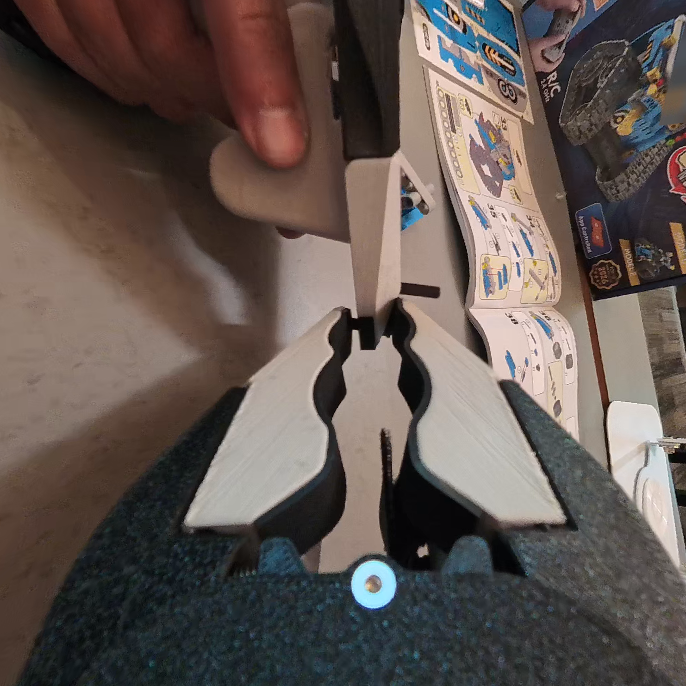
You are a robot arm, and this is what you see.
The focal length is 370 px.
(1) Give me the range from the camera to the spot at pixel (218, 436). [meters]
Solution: Roughly 0.082 m from the viewpoint.
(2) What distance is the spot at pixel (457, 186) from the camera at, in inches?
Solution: It's about 10.3 in away.
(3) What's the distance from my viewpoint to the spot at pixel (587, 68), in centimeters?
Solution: Estimated at 34.4 cm.
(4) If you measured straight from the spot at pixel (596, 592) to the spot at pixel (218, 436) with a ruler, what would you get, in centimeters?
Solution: Straight line: 7.2 cm.
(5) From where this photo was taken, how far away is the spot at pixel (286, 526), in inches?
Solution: It's roughly 2.6 in from the lens.
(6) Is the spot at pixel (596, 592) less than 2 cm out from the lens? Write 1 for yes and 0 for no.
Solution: 0
